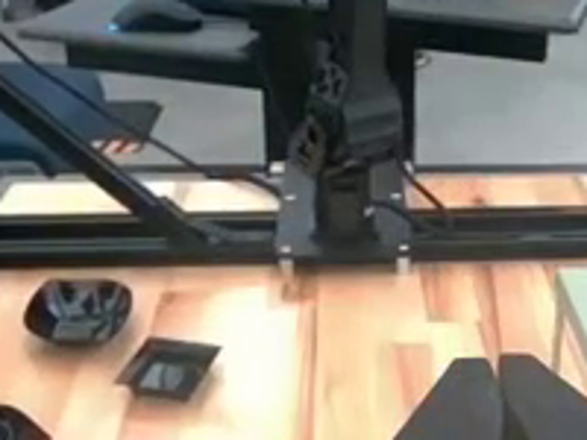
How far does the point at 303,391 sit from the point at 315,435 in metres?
0.05

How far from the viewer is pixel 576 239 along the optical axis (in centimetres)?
86.2

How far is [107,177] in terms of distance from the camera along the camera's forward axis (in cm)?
84.5

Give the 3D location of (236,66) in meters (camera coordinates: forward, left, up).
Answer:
(1.244, 0.069, 0.197)

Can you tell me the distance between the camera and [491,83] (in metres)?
3.40

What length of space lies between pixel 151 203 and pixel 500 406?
793 millimetres

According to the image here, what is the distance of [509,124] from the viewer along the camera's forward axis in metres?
3.07

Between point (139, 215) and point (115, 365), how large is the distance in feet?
0.57

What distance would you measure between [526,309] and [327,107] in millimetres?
243

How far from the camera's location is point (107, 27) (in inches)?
50.87

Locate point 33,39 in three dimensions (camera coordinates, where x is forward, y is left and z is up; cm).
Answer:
(130.2, 33.4, 23.6)

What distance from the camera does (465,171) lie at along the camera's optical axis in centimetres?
275.5

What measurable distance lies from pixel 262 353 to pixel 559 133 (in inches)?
95.85

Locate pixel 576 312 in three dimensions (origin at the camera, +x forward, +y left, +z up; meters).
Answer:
(0.520, -0.159, -0.052)

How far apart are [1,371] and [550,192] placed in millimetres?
561

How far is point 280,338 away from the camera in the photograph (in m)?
0.77

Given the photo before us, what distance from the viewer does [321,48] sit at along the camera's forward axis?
2.656ft

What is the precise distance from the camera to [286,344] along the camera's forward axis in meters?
0.76
